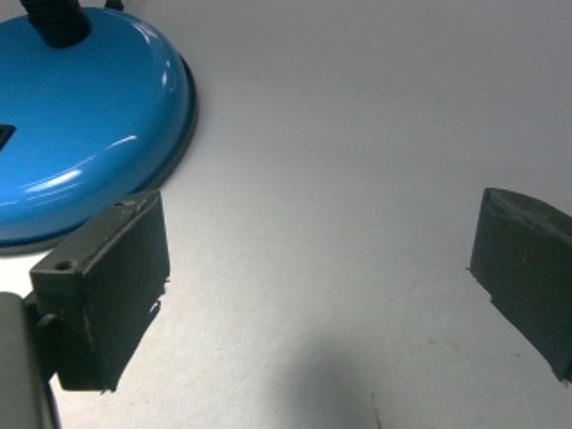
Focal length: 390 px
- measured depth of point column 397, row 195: 16.4 centimetres
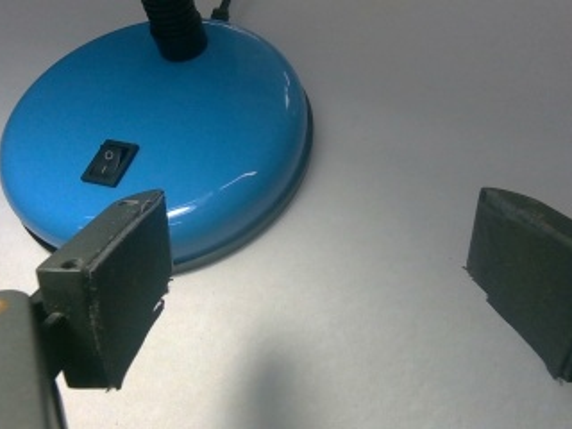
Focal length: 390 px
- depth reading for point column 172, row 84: 17.7 centimetres
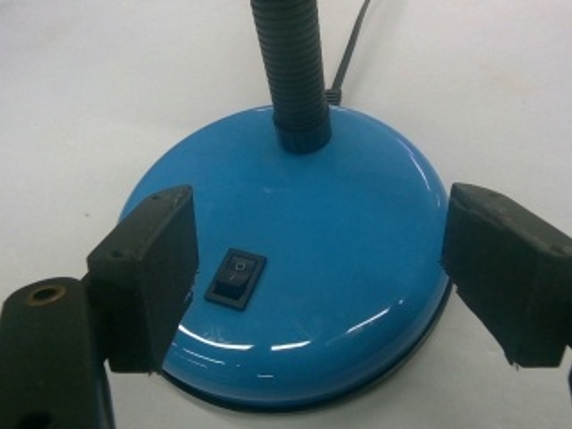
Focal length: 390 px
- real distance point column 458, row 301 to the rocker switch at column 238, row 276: 8.3 centimetres
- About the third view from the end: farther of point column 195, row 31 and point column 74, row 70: point column 195, row 31
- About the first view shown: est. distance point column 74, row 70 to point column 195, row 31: 8.0 centimetres
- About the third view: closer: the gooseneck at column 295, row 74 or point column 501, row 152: the gooseneck at column 295, row 74
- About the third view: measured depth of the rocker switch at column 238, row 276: 13.3 centimetres
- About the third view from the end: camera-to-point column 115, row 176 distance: 15.7 centimetres
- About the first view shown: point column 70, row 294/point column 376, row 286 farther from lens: point column 376, row 286
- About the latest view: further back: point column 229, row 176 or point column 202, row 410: point column 229, row 176
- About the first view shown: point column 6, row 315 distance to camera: 6.2 centimetres
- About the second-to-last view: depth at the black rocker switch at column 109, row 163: 15.4 centimetres
